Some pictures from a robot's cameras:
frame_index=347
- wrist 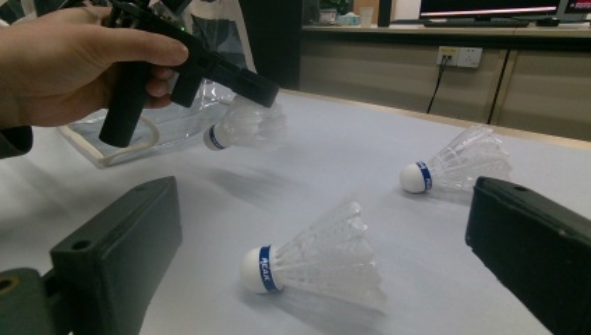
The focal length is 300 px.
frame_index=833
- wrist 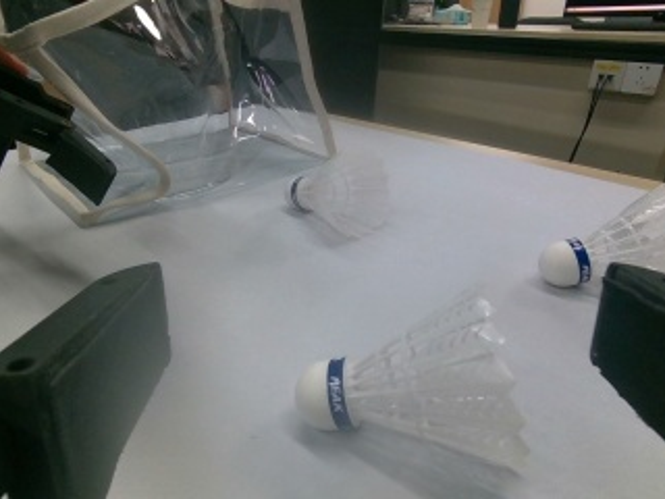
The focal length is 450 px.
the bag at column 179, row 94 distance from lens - 34 centimeters
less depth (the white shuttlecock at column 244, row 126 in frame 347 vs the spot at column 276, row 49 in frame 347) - the white shuttlecock at column 244, row 126 in frame 347
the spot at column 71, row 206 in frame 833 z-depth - 34 centimeters
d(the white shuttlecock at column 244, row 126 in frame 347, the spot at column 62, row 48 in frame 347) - 13 centimeters
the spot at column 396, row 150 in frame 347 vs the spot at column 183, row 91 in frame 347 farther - the spot at column 396, row 150 in frame 347
